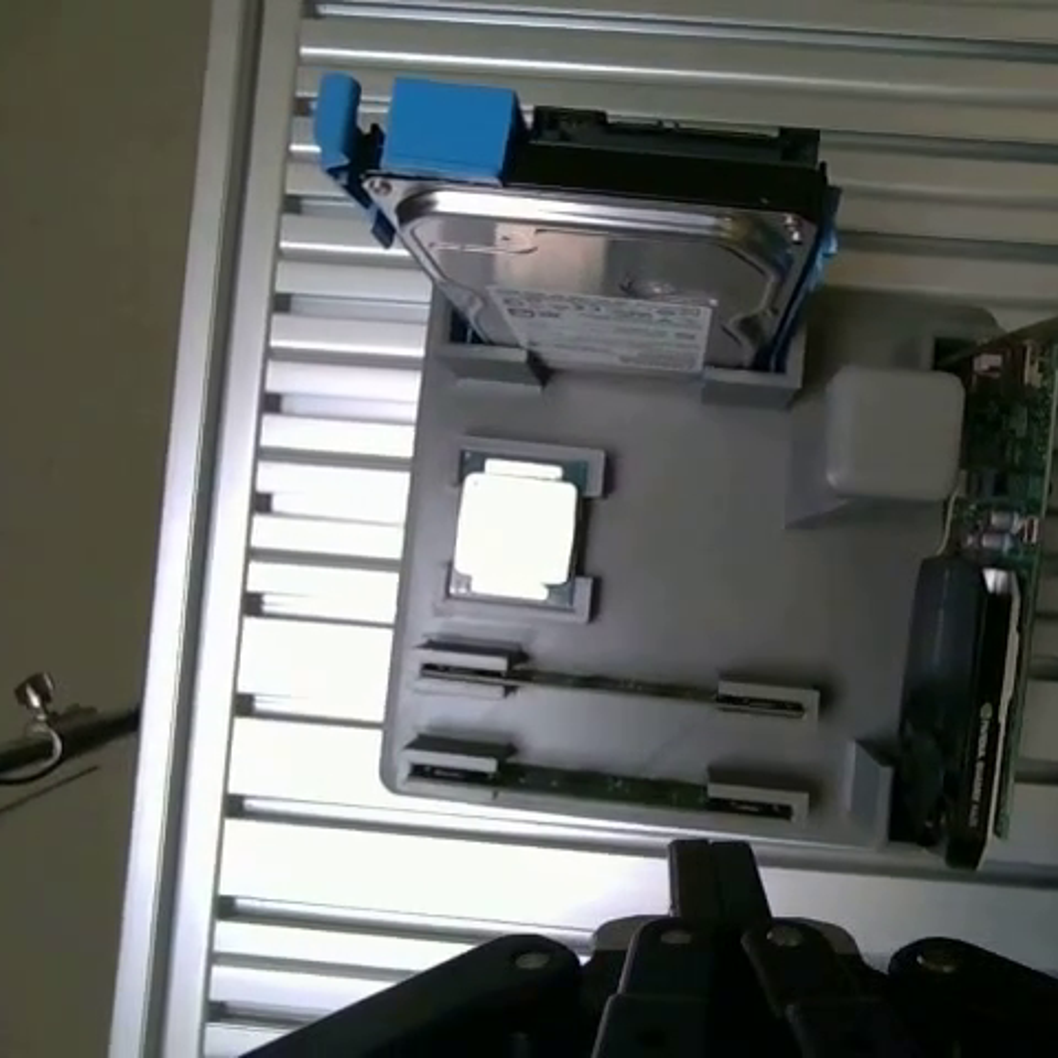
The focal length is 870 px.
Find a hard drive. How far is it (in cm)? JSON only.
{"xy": [587, 241], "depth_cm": 20.0}
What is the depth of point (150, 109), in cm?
128.4
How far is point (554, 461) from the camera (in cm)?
32.3
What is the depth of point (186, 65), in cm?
128.2
